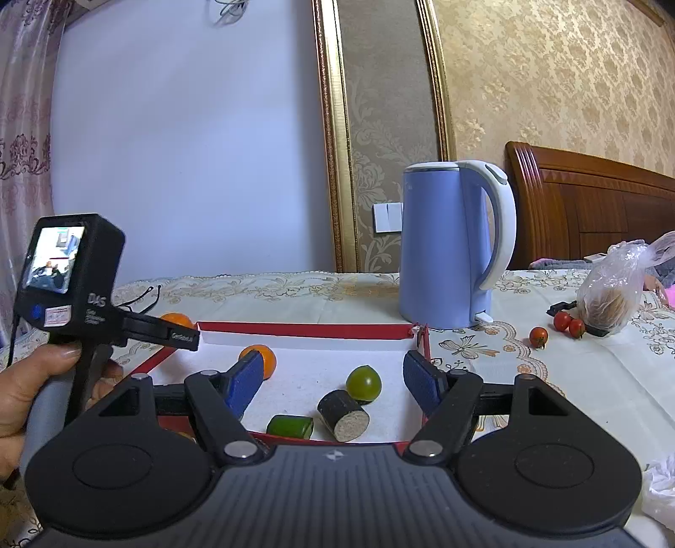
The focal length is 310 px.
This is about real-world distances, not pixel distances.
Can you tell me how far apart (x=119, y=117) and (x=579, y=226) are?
179.8 cm

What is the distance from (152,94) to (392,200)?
3.205ft

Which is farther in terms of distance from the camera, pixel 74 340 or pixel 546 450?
pixel 74 340

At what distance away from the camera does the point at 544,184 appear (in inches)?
34.51

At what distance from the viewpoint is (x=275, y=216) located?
1031mm

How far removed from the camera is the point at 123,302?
2.145ft

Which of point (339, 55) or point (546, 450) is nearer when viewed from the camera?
point (546, 450)

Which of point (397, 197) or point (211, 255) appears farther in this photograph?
point (211, 255)

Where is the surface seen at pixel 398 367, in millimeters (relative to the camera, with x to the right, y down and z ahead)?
(72, 97, 340)

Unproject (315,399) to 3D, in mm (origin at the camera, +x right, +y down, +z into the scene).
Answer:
(-19, 119, 301)

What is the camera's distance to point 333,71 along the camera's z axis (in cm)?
80.3

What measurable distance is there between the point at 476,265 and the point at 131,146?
121.1cm

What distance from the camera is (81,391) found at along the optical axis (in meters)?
0.157

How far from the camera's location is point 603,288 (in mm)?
299

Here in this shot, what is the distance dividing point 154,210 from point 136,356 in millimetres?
807

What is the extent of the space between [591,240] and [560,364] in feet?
3.169

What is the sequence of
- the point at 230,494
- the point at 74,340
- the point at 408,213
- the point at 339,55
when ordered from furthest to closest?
the point at 339,55 > the point at 408,213 > the point at 74,340 > the point at 230,494

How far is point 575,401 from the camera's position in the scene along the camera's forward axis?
0.750 ft

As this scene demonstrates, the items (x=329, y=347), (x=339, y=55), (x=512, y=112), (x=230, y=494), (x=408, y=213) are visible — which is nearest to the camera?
(x=230, y=494)

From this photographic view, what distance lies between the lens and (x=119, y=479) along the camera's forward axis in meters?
0.039

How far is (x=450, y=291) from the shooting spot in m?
0.409

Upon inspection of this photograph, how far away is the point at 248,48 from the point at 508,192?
102.9cm

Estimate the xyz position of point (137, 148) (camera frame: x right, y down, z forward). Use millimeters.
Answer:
(-742, -502, 943)
